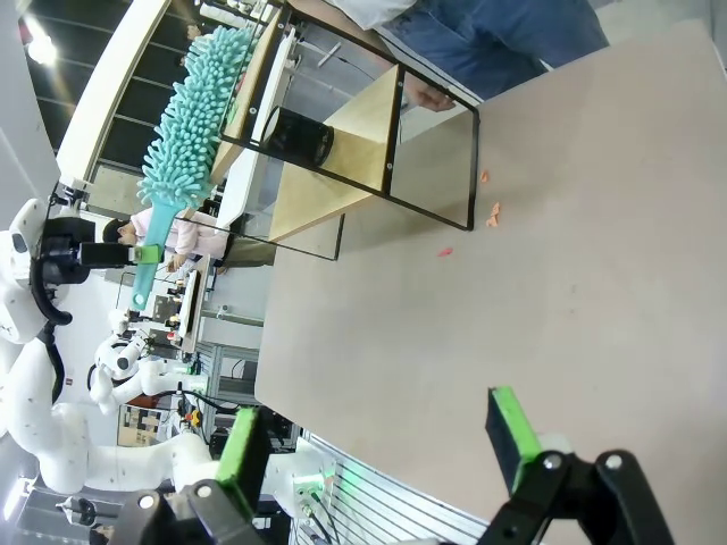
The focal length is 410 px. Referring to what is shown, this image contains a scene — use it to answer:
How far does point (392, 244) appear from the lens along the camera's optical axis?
726 millimetres

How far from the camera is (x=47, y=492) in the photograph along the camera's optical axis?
11.374 ft

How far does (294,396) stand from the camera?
0.940m

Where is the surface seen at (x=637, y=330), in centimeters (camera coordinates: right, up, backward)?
(26.8, -4.9, -33.4)

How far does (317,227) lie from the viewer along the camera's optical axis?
1014 millimetres

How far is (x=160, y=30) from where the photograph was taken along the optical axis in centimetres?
460.2

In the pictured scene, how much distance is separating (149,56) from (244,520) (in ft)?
20.977

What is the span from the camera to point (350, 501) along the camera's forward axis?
35.21 inches

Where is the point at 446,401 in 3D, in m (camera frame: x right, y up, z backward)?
(0.114, -0.165, -0.534)

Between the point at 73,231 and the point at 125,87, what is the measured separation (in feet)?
19.018

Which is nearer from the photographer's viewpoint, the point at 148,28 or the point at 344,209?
the point at 344,209

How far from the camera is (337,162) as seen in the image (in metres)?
0.599

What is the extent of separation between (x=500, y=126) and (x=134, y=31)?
20.305 feet

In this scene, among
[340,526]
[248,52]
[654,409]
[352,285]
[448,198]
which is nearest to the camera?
[654,409]

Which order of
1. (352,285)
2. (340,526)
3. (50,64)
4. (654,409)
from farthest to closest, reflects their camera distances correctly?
(50,64) > (340,526) > (352,285) > (654,409)

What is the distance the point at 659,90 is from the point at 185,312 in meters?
2.402

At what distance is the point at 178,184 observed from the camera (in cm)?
48.0

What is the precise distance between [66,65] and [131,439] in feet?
16.666

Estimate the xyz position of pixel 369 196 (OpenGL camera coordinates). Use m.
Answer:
(0.008, 0.106, -0.509)

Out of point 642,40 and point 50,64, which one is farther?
point 50,64

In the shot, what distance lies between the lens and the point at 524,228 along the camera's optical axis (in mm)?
483

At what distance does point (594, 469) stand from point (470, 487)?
43.5cm

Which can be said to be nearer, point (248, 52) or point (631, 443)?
point (631, 443)
